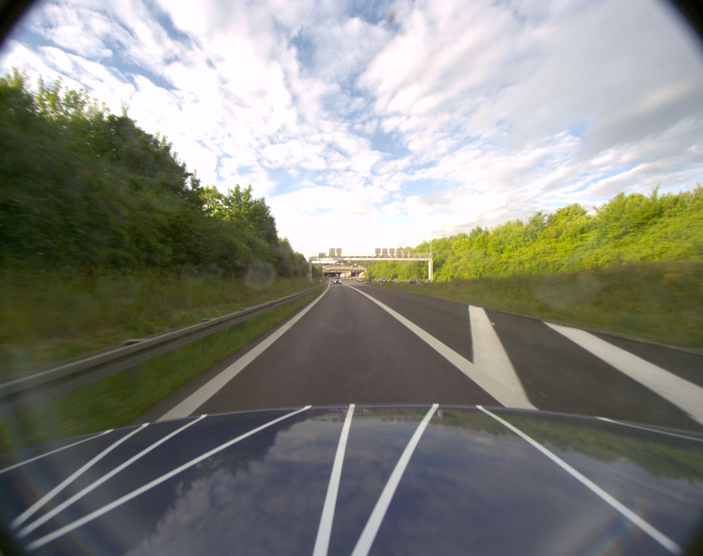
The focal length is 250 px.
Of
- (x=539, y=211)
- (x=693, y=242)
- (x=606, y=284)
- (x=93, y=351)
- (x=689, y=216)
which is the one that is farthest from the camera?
(x=539, y=211)

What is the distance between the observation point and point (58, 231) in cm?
702

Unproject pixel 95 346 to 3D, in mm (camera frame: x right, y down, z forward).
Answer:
(-5924, 1501, 5680)

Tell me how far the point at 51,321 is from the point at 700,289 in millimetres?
16232

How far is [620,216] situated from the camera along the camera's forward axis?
116 ft

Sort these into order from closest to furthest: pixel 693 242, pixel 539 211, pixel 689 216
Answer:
pixel 693 242, pixel 689 216, pixel 539 211

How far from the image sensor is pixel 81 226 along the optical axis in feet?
25.2

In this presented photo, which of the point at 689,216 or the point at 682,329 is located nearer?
the point at 682,329

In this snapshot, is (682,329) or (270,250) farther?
(270,250)

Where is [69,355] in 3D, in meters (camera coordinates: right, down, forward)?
(-5.74, 1.51, 5.00)

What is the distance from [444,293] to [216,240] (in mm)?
15374

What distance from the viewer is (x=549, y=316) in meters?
8.41

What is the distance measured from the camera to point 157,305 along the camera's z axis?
800 centimetres

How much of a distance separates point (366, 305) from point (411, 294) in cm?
729

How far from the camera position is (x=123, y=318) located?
6805 millimetres

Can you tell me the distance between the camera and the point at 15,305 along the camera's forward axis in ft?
17.2

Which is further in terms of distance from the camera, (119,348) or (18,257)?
(18,257)

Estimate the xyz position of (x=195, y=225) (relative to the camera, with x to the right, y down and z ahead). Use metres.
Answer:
(-8.27, -2.89, 12.96)

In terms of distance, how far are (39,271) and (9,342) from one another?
3591 mm

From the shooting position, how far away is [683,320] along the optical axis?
6259mm

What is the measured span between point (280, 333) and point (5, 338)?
534 centimetres

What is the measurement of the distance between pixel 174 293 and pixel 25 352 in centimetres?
496

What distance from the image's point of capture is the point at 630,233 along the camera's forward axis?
1378 inches
